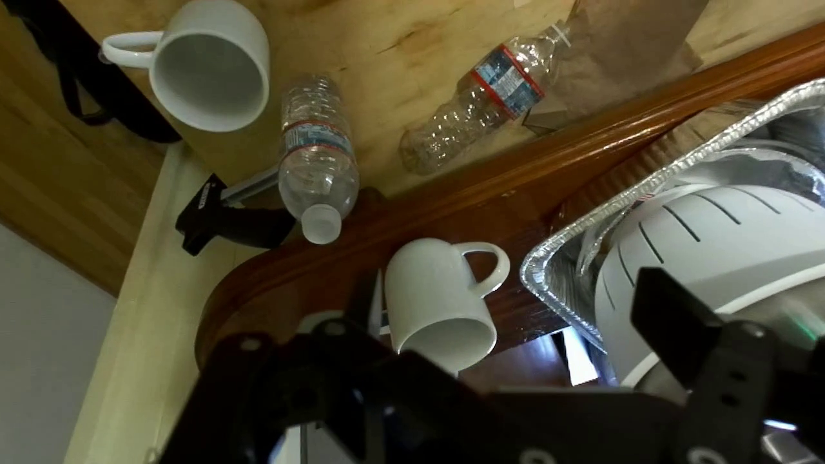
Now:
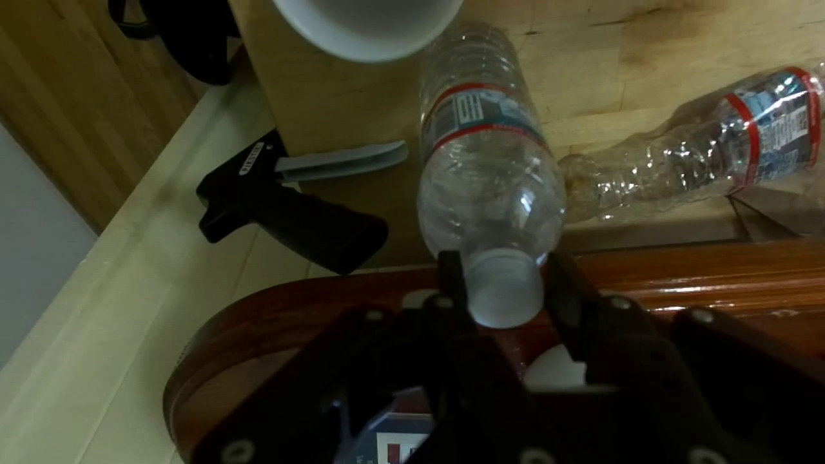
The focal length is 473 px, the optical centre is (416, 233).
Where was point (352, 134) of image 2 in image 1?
[261, 161]
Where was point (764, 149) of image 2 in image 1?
[503, 97]
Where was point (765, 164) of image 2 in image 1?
[511, 104]
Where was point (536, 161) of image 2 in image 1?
[328, 157]
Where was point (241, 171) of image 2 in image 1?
[199, 206]
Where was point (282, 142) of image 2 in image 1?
[220, 179]
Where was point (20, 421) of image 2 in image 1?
[112, 416]
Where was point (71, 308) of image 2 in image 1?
[119, 339]
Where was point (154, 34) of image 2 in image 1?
[110, 117]
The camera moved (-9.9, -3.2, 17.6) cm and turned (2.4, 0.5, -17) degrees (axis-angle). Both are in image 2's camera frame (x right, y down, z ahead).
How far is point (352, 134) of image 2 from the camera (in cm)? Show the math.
Match in image 1: (261, 161)
Lens distortion: small
Corrected for the turn = (261, 161) rotated by (-2.4, -0.5, 17) degrees = (282, 138)
Disparity in x = 282 - 352 = -70 px
Pixels from centre = 282 - 416 = -134 px
Depth = (focal length · move right - pixels from centre · move ahead) / disparity = (473 · (-9.9) - (-134) · 17.6) / (-70) = (-4682.7 - (-2358.4)) / (-70) = -2324.3 / (-70) = 33.2 cm
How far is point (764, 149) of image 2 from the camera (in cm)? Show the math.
Match in image 1: (503, 97)
Lens distortion: small
Corrected for the turn = (503, 97) rotated by (-2.4, -0.5, 17) degrees = (531, 148)
Disparity in x = 531 - 764 = -233 px
Pixels from centre = 531 - 416 = 115 px
Depth = (focal length · move right - pixels from centre · move ahead) / disparity = (473 · (-9.9) - 115 · 17.6) / (-233) = (-4682.7 - 2024) / (-233) = -6706.7 / (-233) = 28.8 cm
